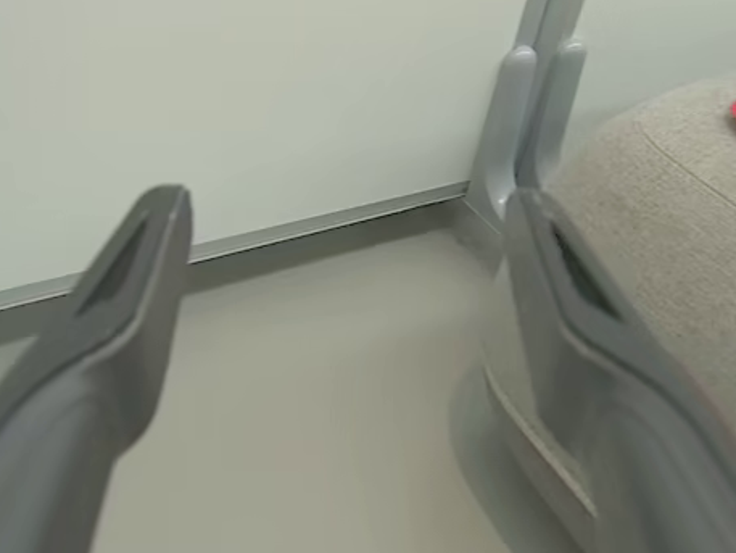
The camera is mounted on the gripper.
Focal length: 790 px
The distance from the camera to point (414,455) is 26.2 inches.
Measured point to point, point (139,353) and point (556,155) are 32.6 inches apart.
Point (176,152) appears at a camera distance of 24.1 inches.
